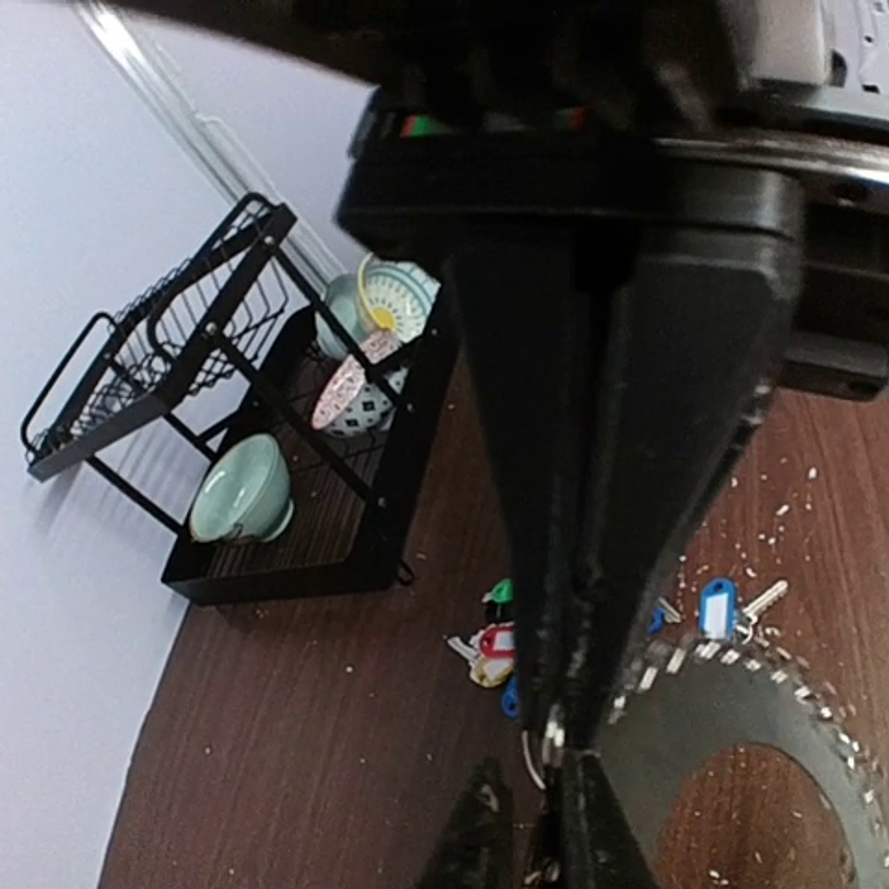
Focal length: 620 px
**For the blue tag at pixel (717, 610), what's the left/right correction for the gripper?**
My estimate is 104 millimeters right.

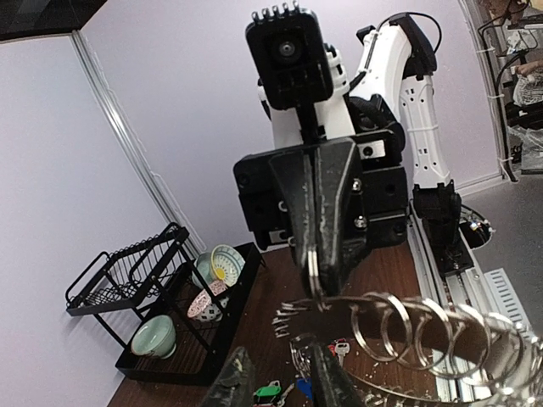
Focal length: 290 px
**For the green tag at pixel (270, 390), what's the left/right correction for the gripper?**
My estimate is 20 millimeters left.

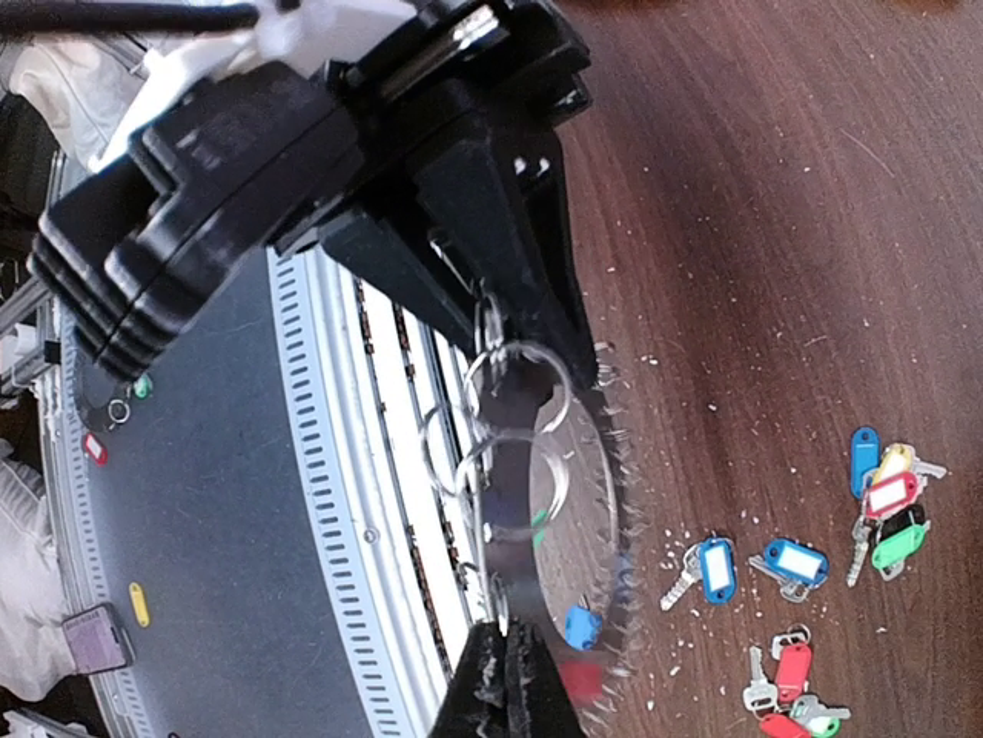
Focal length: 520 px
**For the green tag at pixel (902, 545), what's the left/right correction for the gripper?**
My estimate is 280 millimeters right.

